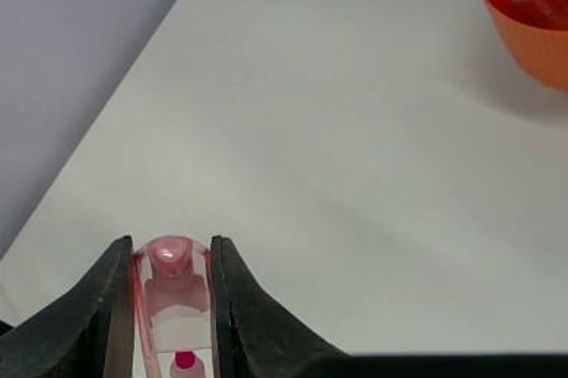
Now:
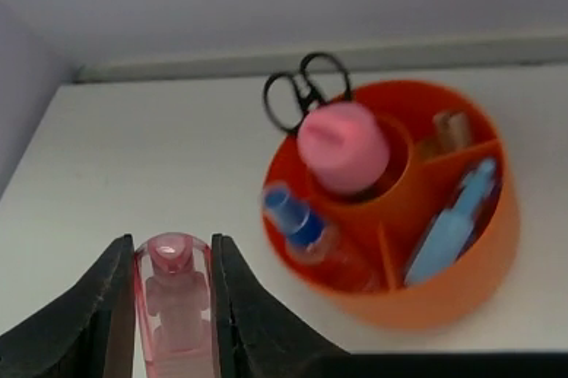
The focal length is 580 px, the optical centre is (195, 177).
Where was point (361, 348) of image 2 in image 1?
[536, 112]
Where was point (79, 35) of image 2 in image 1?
out of view
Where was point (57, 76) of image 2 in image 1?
out of view
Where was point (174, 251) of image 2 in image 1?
moved
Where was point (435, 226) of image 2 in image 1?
out of view
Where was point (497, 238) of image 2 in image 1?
out of view
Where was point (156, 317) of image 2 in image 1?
moved
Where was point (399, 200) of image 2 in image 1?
out of view
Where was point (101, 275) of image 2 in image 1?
on the gripper
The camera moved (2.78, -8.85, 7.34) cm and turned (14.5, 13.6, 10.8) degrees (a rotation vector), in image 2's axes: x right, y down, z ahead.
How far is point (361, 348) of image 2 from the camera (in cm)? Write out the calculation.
Same point in image 1: (536, 112)
Lens distortion: small
Without the rotation = (536, 112) rotated by (-14.5, -13.6, -10.8) degrees = (366, 214)
Shift in y = 214 - 348 = -134 px
Pixels from centre = 214 - 177 = 37 px
Depth = (focal length * move down - pixels from centre * move ahead) / shift = (580 * (-8.85) - 37 * 7.34) / (-134) = (-5133 - 271.58) / (-134) = -5404.58 / (-134) = 40.3 cm
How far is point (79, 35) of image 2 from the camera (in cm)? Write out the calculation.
Same point in image 1: out of view, so can't triangulate
Estimated depth ≈ 73.0 cm
